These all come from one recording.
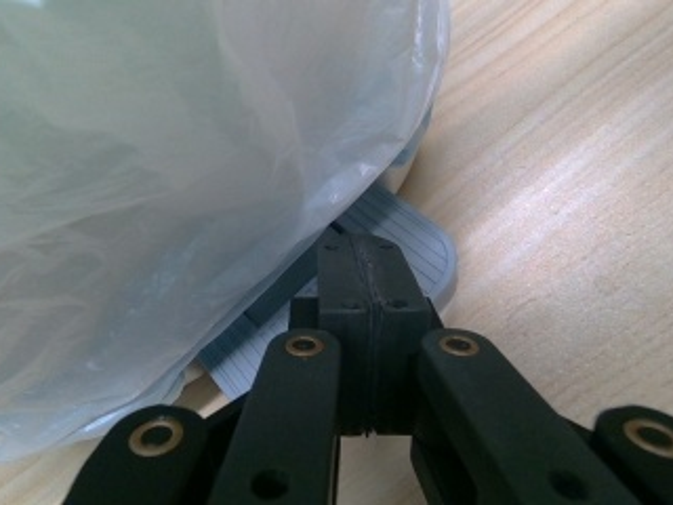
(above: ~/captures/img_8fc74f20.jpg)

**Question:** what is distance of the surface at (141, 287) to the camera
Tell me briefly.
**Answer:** About 85 mm.

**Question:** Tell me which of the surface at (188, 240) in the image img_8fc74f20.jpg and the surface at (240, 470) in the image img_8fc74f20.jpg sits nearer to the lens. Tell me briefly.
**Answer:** Looks like the surface at (240, 470) in the image img_8fc74f20.jpg.

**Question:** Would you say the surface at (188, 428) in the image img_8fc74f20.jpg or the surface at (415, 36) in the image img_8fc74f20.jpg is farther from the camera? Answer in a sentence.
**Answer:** The surface at (415, 36) in the image img_8fc74f20.jpg is further.

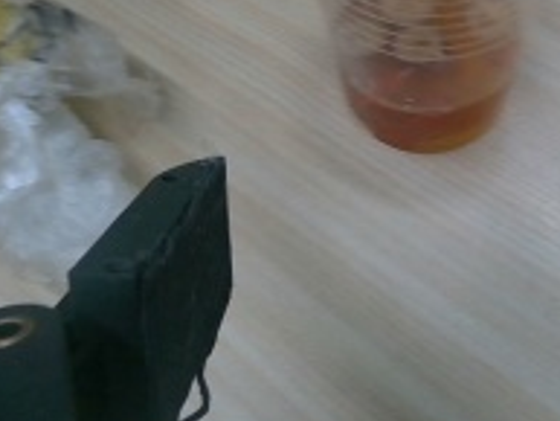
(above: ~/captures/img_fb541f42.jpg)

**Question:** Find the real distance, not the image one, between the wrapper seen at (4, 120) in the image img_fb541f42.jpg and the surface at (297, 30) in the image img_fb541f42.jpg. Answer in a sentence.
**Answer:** The distance is about 92 mm.

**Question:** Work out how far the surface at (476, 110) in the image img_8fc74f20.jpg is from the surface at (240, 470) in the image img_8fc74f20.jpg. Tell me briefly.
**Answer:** Looks like 145 mm.

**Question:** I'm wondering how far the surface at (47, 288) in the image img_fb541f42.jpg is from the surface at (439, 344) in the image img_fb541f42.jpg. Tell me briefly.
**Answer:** Estimated: 105 mm.

